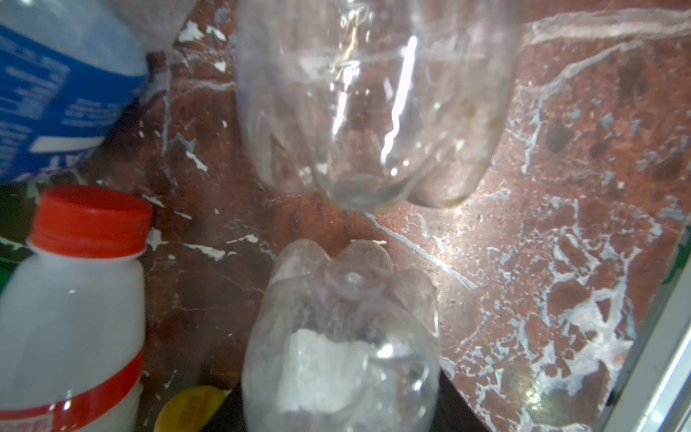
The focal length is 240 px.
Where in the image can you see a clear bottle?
(340, 328)

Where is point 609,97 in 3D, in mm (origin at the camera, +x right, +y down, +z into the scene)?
(98, -40, 89)

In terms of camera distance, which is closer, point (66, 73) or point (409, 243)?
point (66, 73)

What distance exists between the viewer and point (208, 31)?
93 mm

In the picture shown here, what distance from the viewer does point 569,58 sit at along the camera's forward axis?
0.088 meters

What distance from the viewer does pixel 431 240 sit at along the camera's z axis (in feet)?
0.341

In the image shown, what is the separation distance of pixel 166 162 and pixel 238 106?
40 mm

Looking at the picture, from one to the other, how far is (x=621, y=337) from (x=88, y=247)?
0.217 m

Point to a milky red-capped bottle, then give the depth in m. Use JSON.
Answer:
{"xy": [75, 299], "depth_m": 0.084}

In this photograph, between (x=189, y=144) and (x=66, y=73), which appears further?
(x=189, y=144)

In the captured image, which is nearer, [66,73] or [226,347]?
[66,73]

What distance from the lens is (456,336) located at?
112 millimetres

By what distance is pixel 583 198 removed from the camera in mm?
97

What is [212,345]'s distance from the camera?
0.398 feet

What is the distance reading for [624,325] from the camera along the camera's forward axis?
4.18 inches

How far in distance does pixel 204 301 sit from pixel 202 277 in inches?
0.46

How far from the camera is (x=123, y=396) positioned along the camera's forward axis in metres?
0.101

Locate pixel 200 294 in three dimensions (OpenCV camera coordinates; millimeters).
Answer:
(-69, 36, 116)

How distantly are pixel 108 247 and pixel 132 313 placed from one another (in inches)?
1.22
